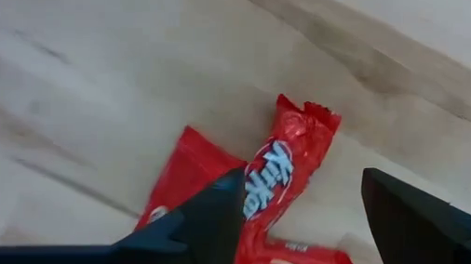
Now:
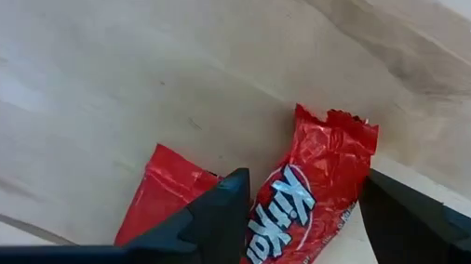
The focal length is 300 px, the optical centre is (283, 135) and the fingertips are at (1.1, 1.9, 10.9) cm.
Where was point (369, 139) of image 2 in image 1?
[333, 124]
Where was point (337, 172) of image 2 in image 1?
[310, 146]
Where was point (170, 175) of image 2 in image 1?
[193, 147]
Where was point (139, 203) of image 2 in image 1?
[169, 169]
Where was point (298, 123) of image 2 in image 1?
[283, 111]
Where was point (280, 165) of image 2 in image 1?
[270, 141]
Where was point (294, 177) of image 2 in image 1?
[281, 150]
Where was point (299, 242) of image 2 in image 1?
[279, 197]
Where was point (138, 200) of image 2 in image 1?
[169, 167]
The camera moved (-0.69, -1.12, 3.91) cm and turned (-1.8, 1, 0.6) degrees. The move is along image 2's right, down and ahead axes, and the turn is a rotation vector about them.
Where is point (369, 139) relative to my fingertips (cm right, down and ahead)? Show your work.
Match in image 1: (333, 124)
Lens distortion: small
Corrected for the turn = (333, 124) rotated by (1.8, -1, -0.6) degrees = (328, 114)
Disparity in x = 328 - 369 = -41 px
Pixels from centre = 328 - 283 = 45 px
Depth = (focal length * move right - pixels from centre * move ahead) / disparity = (300 * (-0.69) - 45 * 3.91) / (-41) = (-207 - 175.95) / (-41) = -382.95 / (-41) = 9.3 cm
Right of the camera = (x - centre x) * depth / focal length = (369 - 283) * 9.3 / 300 = 2.7 cm
Down from the camera = (y - centre y) * depth / focal length = (139 - 135) * 9.3 / 300 = 0.1 cm
Offset = (right, down, depth) - fingertips = (2.7, 0.1, 9.3) - (1.1, 1.9, 10.9) = (1.6, -1.8, -1.6) cm
Would the fingertips close on that exact spot? no
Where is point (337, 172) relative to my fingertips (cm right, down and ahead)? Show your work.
Match in image 1: (310, 146)
Lens distortion: small
Corrected for the turn = (310, 146) rotated by (1.8, -1, -0.6) degrees = (305, 136)
Disparity in y = 136 - 172 = -36 px
Pixels from centre = 136 - 135 = 1 px
Depth = (focal length * move down - pixels from centre * move ahead) / disparity = (300 * (-1.12) - 1 * 3.91) / (-36) = (-336 - 3.91) / (-36) = -339.91 / (-36) = 9.4 cm
Right of the camera = (x - centre x) * depth / focal length = (337 - 283) * 9.4 / 300 = 1.7 cm
Down from the camera = (y - centre y) * depth / focal length = (172 - 135) * 9.4 / 300 = 1.2 cm
Offset = (right, down, depth) - fingertips = (1.7, 1.2, 9.4) - (1.1, 1.9, 10.9) = (0.6, -0.7, -1.5) cm
Would the fingertips close on that exact spot? maybe
